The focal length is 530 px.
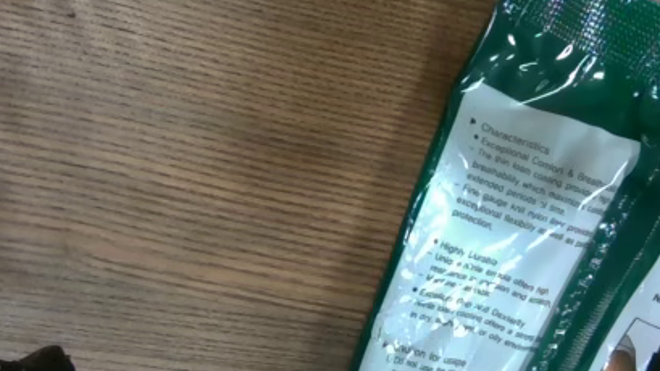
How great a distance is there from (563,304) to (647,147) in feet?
0.169

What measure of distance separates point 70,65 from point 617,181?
0.160m

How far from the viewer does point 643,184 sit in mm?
143

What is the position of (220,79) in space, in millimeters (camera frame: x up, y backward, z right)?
(31, -155, -31)

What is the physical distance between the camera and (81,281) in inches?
6.52

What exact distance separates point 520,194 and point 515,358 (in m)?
0.051

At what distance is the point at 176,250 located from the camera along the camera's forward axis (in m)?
0.163

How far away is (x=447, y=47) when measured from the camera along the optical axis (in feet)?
0.497

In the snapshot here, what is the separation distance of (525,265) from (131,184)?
4.65 inches

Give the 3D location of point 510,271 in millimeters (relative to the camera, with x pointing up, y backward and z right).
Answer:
(-25, -148, 53)

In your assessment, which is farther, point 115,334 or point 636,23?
point 115,334

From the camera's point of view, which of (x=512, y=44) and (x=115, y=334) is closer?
(x=512, y=44)

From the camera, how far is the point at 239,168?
15.9 cm

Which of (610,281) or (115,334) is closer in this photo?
(610,281)

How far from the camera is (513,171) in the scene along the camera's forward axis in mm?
144

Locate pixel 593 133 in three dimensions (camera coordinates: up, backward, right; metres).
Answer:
(0.015, -0.142, 0.074)

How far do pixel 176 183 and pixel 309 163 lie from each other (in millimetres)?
40

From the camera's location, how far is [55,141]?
6.25 inches

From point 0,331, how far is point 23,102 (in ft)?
0.233

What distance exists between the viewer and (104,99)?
157 millimetres

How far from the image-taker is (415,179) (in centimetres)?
15.8
